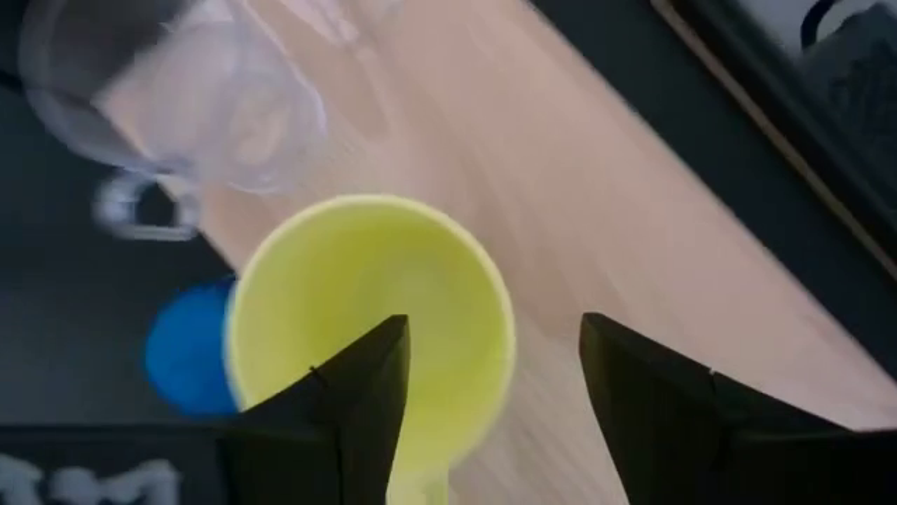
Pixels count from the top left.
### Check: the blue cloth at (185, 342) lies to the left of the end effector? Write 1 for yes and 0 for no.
1

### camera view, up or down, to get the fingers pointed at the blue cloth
Down

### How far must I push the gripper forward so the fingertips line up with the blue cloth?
About 13.1 centimeters

